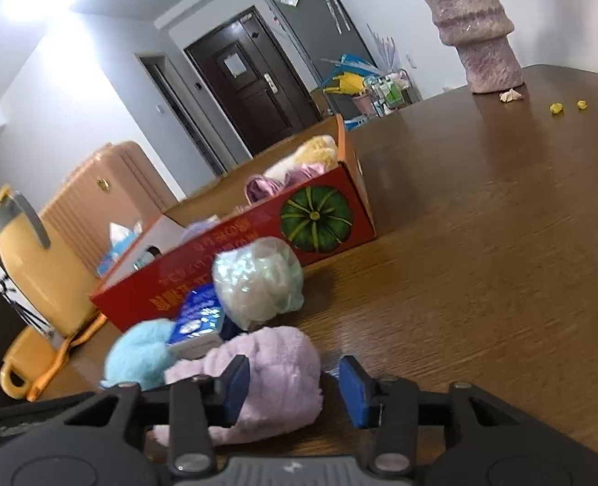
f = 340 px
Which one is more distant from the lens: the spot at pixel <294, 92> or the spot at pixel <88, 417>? the spot at pixel <294, 92>
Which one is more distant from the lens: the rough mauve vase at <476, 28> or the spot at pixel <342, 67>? the spot at pixel <342, 67>
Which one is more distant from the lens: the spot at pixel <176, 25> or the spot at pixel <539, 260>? the spot at pixel <176, 25>
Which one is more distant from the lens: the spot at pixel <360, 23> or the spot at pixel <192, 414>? the spot at pixel <360, 23>
